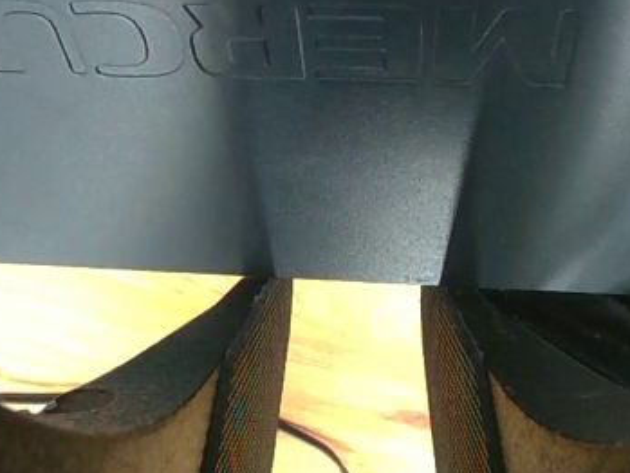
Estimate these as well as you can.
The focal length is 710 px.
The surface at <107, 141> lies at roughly 3.9 in from the camera.
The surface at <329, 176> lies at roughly 4.0 in from the camera.
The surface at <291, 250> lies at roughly 4.6 in from the camera.
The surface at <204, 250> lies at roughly 4.7 in from the camera.
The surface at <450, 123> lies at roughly 3.5 in from the camera.
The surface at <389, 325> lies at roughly 7.0 in from the camera.
